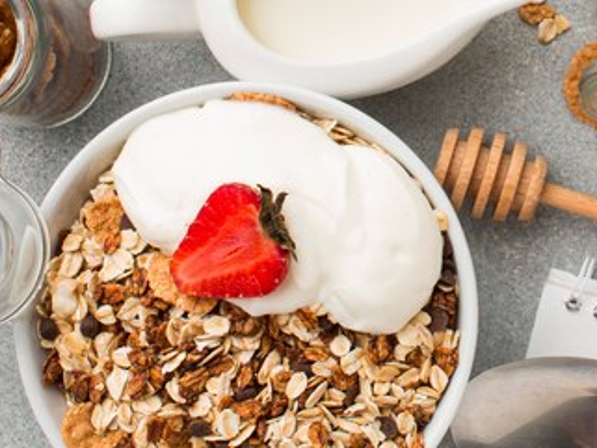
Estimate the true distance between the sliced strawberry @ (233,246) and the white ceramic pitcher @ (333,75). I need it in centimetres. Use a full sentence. The sliced strawberry @ (233,246) and the white ceramic pitcher @ (333,75) sit about 9.1 cm from each other.
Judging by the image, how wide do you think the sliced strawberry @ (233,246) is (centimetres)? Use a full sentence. The span of the sliced strawberry @ (233,246) from edge to edge is 3.5 cm.
